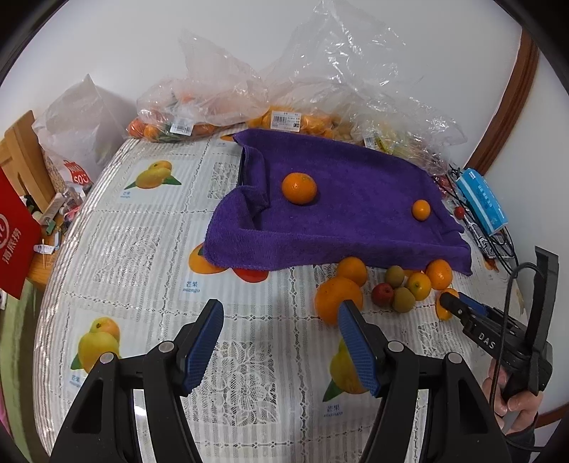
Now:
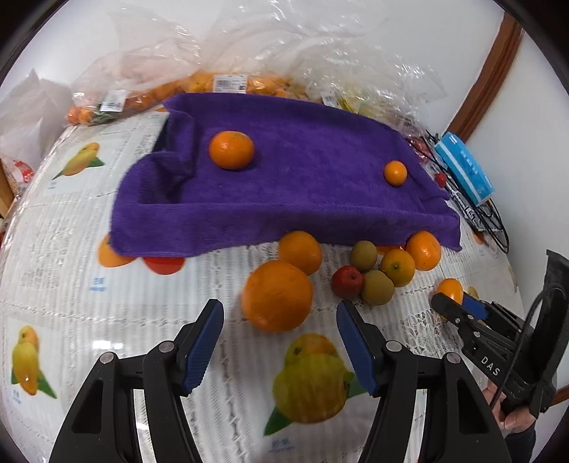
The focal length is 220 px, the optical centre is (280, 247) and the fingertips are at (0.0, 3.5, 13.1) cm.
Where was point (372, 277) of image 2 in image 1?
[400, 292]
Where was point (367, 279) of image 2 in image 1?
[396, 293]
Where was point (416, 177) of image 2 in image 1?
[438, 213]
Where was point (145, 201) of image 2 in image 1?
[242, 226]
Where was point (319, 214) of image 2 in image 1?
[365, 245]
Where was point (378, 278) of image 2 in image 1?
[404, 293]
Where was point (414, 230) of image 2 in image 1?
[432, 258]
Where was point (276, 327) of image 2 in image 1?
[334, 323]
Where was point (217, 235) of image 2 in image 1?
[294, 257]
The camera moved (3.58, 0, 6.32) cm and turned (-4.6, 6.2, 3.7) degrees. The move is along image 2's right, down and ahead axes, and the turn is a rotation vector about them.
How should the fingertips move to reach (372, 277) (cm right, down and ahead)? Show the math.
Match in image 1: (400, 292)
Lens distortion: too large to triangulate
Depth by eye ≈ 15.5 cm
Right of the camera ≈ 7.0 cm
Down from the camera ≈ 2.3 cm
Offset = (right, down, depth) - fingertips = (7.0, 2.3, 15.5) - (0.0, 3.5, 13.1) = (7.0, -1.2, 2.4) cm
Between the fingers? no
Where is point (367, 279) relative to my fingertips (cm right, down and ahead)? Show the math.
Match in image 1: (396, 293)
Lens distortion: too large to triangulate
Depth by eye ≈ 15.6 cm
Right of the camera ≈ 6.6 cm
Down from the camera ≈ 2.4 cm
Offset = (right, down, depth) - fingertips = (6.6, 2.4, 15.6) - (0.0, 3.5, 13.1) = (6.6, -1.1, 2.5) cm
Between the fingers? no
